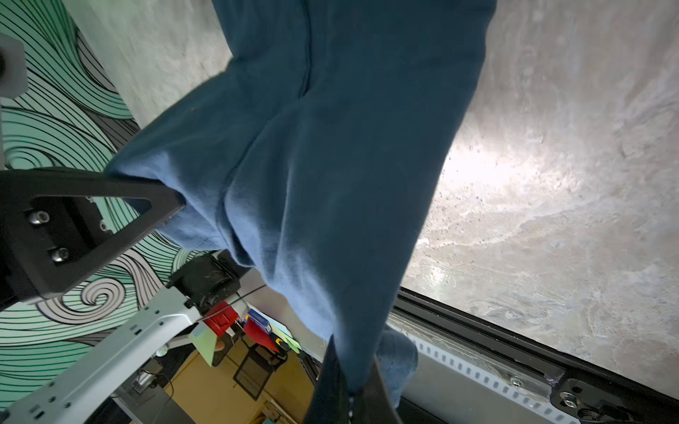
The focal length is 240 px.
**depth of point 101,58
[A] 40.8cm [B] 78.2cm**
A

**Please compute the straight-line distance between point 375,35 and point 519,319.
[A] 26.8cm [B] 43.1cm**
A

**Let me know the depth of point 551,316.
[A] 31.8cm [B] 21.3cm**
B

